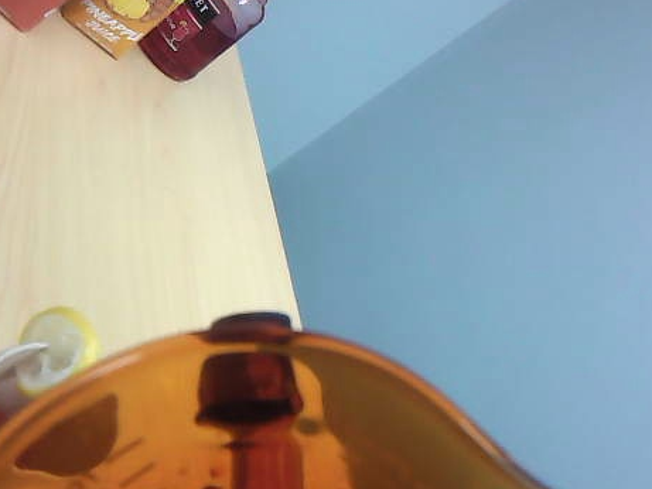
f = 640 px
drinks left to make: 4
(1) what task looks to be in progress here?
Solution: Probably mixing or pouring drinks
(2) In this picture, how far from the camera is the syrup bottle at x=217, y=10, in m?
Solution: The syrup bottle at x=217, y=10 appears at a camera distance of 0.75m.
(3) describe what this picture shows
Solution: A tilted view of a light wood surface against a blue backdrop, with an amber see-through object up close, a yellow-rimmed item at the left, and a juice carton and a dark red bottle at the top.
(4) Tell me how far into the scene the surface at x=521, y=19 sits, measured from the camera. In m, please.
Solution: Seen from the camera, the surface at x=521, y=19 lies at a depth of 2.34m.
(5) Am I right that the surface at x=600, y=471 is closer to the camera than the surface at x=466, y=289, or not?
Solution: yes
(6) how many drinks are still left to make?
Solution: 4 drinks
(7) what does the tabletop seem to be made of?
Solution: Light wood or wood laminate
